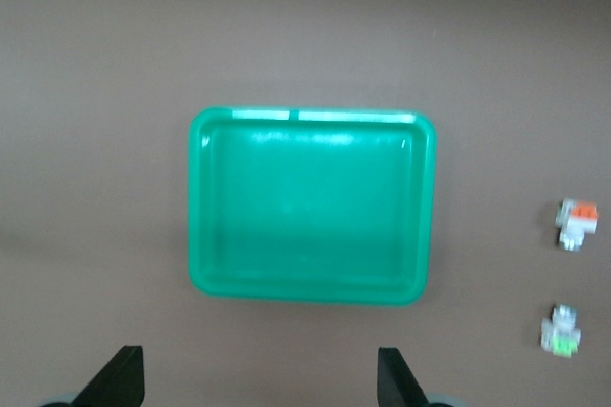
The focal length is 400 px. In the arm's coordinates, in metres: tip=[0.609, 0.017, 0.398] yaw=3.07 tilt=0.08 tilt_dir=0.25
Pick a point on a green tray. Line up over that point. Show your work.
Green tray: at (311, 198)
Going straight down, the gripper lands at: (302, 216)
Offset right in the picture ≈ 0.013 m
Offset up in the picture ≈ 0.024 m
Picture right, in the arm's axes = (cos(yaw), sin(yaw)) = (cos(3.07), sin(3.07)) = (-0.997, 0.072)
Picture up, in the arm's axes = (-sin(yaw), cos(yaw)) = (-0.072, -0.997)
Move = offset right × picture right + offset up × picture up = 0.013 × (-0.997, 0.072) + 0.024 × (-0.072, -0.997) = (-0.015, -0.023) m
New position = tip + move = (0.609, 0.017) + (-0.015, -0.023) = (0.594, -0.006) m
Distance to move = √((-0.015)² + (-0.023)²) = 0.027 m
Lined up before moving (within 0.02 m)? 0.027 ≥ 0.02, so no
